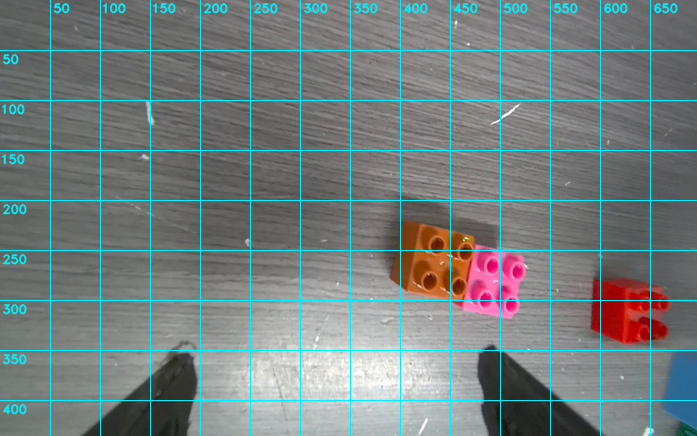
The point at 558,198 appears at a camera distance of 19.3 cm.
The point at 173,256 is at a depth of 13.0 cm.
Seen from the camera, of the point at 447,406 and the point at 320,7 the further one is the point at 447,406.
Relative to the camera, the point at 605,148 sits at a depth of 20.2 cm.
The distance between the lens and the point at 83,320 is 12.2 cm.
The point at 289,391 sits 15.0 cm from the camera.
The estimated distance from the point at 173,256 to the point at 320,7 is 12.9 cm.
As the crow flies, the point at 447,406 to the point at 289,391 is 9.1 cm.
